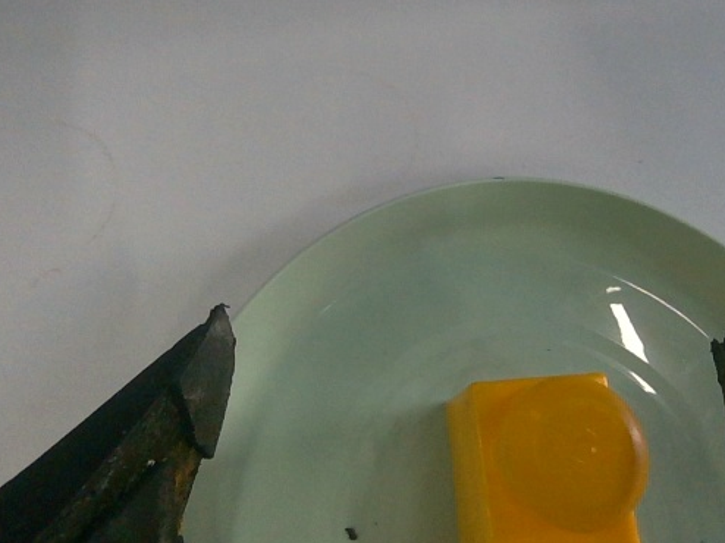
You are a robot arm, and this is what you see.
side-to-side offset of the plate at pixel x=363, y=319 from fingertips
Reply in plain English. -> Probably 0.023 m left.
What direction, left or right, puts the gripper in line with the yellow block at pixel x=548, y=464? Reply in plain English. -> Right for the yellow block at pixel x=548, y=464.
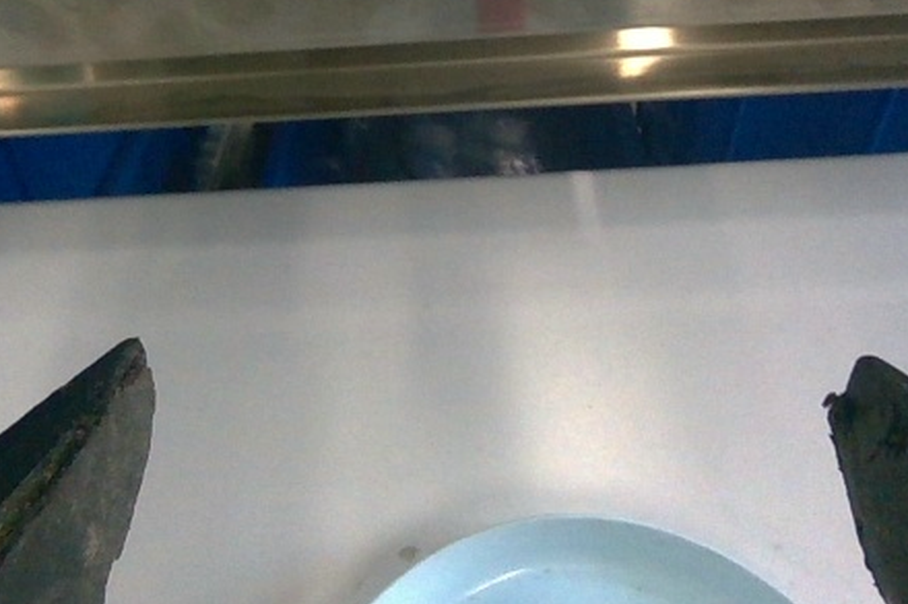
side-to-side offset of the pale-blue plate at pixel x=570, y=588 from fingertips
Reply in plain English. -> Probably 0.038 m right.
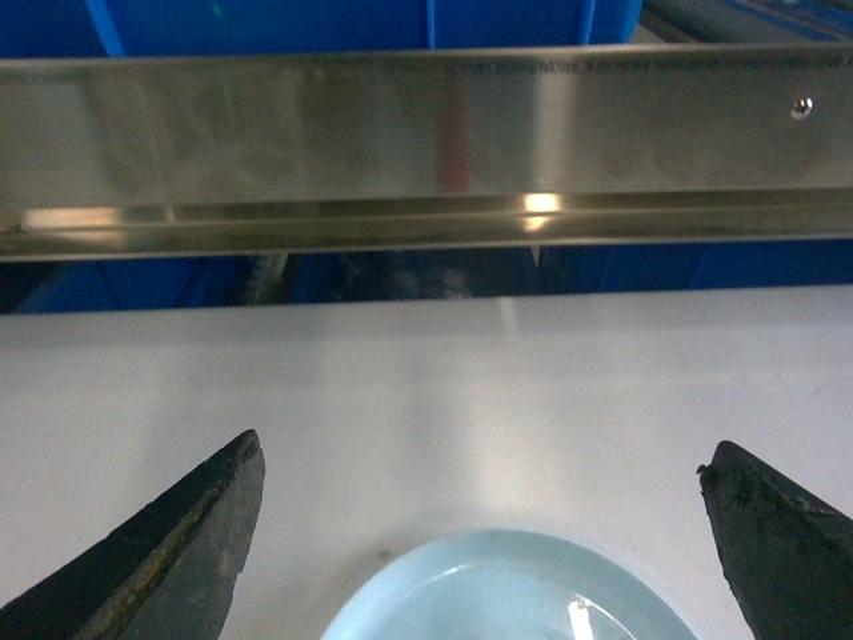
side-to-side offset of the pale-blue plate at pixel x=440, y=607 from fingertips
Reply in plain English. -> Probably 0.008 m left.
